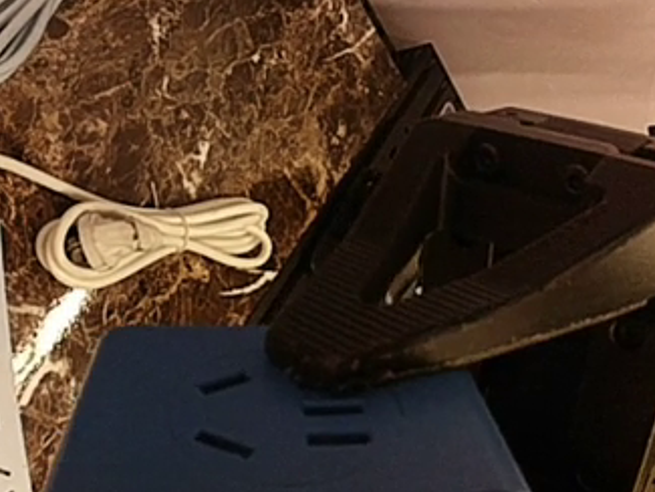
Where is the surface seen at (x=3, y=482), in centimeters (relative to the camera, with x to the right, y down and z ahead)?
(-16.8, 12.6, 32.0)

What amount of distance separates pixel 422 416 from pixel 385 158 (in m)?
0.551

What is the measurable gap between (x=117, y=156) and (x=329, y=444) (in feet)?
1.215

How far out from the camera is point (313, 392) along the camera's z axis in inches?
3.72

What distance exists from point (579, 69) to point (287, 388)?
25.99 inches

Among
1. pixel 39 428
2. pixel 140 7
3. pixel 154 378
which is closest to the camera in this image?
pixel 154 378

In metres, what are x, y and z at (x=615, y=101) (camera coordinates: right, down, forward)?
(0.305, -0.149, 0.676)

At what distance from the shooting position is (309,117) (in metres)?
0.560

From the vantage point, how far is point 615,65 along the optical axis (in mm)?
643

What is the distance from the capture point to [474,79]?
0.726m

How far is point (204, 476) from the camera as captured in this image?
7.7 centimetres

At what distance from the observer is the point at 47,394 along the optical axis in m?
0.373

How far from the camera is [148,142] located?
0.438 m

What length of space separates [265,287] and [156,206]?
0.112 m

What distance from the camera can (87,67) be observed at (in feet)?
1.323

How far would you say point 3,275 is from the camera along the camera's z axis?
1.085 ft

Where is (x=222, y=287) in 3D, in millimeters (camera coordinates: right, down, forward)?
(-73, 29, 481)

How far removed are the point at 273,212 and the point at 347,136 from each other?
11.8cm

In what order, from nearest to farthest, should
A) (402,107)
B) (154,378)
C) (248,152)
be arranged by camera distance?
(154,378) → (248,152) → (402,107)

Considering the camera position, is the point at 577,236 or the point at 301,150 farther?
the point at 301,150

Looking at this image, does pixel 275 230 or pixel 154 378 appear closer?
pixel 154 378

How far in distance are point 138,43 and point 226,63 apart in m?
0.080
